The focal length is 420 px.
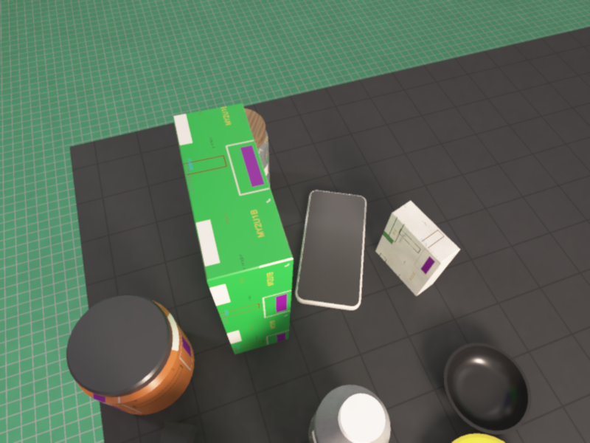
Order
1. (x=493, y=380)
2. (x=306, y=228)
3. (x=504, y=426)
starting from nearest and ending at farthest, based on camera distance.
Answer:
(x=504, y=426) → (x=493, y=380) → (x=306, y=228)

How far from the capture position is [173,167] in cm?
56.4

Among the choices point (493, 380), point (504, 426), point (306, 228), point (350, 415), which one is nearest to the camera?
point (350, 415)

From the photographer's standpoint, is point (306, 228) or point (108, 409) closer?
point (108, 409)

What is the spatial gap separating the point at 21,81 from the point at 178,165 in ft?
4.663

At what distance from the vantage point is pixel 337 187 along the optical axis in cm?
55.5

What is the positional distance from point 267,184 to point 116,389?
196mm

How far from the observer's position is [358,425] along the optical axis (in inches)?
11.05

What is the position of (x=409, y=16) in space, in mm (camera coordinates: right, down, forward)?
(507, -905, 1870)

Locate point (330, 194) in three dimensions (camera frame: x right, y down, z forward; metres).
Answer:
(0.046, -0.034, 0.539)

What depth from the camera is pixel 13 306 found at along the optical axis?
1.150 metres

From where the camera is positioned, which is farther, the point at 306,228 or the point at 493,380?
the point at 306,228

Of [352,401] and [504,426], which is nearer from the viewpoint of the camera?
[352,401]

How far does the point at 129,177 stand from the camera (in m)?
0.553

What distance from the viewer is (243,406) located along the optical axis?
0.416 meters

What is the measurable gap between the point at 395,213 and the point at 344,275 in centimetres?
9.8

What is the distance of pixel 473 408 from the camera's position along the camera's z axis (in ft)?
1.371

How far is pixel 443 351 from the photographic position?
0.449m

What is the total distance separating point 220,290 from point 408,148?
39.5cm

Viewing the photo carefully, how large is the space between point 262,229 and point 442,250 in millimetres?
204

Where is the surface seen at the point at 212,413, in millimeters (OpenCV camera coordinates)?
(-80, 187, 412)

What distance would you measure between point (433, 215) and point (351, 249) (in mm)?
122

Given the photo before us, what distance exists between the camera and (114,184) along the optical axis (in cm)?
54.7
